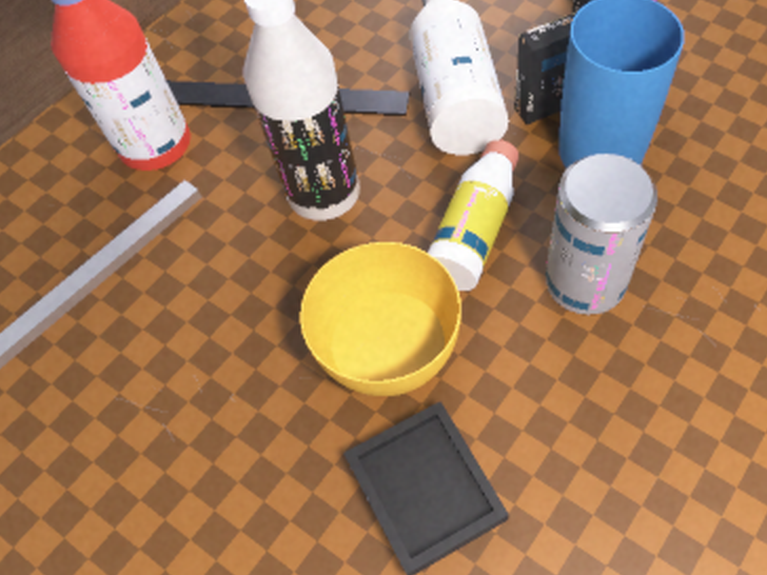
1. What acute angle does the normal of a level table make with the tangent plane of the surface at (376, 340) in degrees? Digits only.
90
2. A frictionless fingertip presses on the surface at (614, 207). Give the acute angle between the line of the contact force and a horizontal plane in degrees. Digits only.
90
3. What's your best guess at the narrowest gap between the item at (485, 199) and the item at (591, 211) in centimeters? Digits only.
4.6
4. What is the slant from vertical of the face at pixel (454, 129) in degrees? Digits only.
0
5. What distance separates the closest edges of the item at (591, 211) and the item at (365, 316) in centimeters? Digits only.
7.7
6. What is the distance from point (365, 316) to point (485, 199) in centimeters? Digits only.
13.4
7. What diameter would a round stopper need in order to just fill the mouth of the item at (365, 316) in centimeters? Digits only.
11.1
